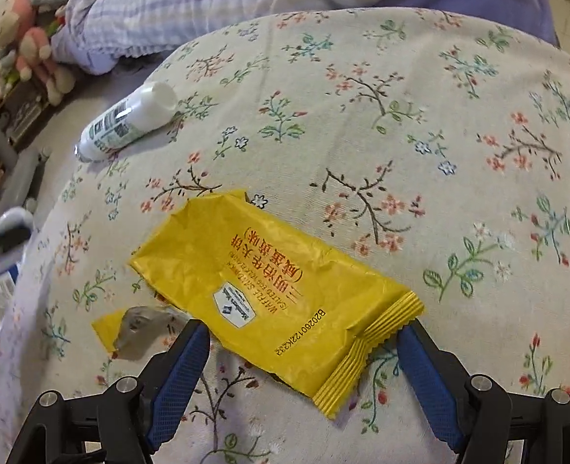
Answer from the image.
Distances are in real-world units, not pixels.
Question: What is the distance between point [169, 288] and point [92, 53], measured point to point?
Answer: Best guess: 110.7 centimetres.

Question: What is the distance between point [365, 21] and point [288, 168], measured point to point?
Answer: Best guess: 15.5 centimetres.

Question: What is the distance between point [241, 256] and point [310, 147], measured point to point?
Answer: Best guess: 7.8 centimetres.

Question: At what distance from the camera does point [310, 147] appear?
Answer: The camera is 16.9 centimetres from point [310, 147].

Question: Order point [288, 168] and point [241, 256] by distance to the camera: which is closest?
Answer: Point [241, 256], by the look of it.

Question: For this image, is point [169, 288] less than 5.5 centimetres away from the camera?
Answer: no

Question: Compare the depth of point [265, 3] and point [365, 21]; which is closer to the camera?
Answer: Point [365, 21] is nearer.

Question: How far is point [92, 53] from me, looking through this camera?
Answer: Looks like 76.4 centimetres.

